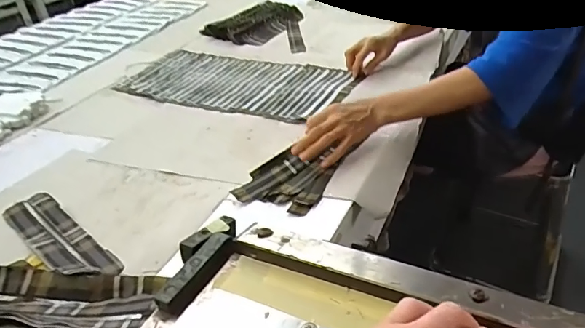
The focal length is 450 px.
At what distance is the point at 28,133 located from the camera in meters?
0.955

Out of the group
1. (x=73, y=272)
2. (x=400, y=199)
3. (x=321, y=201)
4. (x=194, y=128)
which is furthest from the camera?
(x=400, y=199)

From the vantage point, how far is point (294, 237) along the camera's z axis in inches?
15.69

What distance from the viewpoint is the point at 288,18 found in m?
1.419

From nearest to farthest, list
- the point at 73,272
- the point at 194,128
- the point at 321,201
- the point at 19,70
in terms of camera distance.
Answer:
1. the point at 73,272
2. the point at 321,201
3. the point at 194,128
4. the point at 19,70

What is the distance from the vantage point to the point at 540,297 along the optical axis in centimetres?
126.7

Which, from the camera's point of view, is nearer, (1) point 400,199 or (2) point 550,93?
(2) point 550,93

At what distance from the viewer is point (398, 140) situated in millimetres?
746

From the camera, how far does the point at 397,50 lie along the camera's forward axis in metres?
1.058

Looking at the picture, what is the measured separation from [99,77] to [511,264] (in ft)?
4.472

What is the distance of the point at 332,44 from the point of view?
48.42 inches

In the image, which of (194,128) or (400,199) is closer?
(194,128)

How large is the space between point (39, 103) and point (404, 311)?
0.999 m

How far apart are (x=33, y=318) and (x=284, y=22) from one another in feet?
3.654

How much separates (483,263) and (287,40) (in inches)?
38.24

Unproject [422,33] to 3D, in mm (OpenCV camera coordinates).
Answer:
(327, -327, 1108)

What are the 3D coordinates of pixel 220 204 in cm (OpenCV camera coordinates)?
(-10.7, 6.0, 67.2)

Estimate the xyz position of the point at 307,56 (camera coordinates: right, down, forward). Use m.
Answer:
(0.040, -0.281, 1.168)

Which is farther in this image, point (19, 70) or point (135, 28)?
point (135, 28)

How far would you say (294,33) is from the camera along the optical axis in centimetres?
133.6

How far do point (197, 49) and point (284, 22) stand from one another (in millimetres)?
291

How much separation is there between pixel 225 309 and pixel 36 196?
1.772 ft

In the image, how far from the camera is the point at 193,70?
3.792 feet
